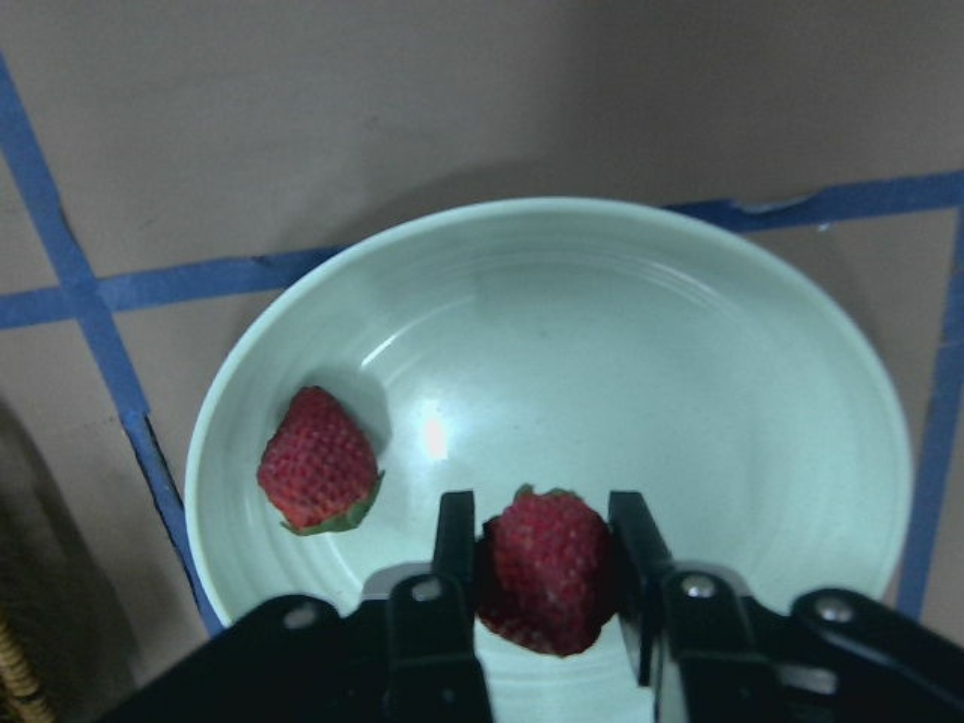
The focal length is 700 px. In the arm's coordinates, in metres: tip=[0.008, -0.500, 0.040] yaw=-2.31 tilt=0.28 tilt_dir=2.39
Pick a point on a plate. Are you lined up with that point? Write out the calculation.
Plate: pixel (594, 347)
Going straight down, the gripper lands at: (544, 530)
Error right in the image ≈ 0.015 m
Error up in the image ≈ 0.023 m
Image right, in the arm's axes = (cos(yaw), sin(yaw)) = (cos(-2.31), sin(-2.31)) = (-0.674, -0.739)
Image up, in the arm's axes = (-sin(yaw), cos(yaw)) = (0.739, -0.674)
Move = error right · image right + error up · image up = 0.015 · (-0.674, -0.739) + 0.023 · (0.739, -0.674) = (0.007, -0.027) m
Goal = tip + move = (0.008, -0.500) + (0.007, -0.027) = (0.015, -0.527) m
Distance to move = √(0.007² + (-0.027)²) = 0.028 m
Lined up (within 0.02 m)? 0.028 ≥ 0.02, so no
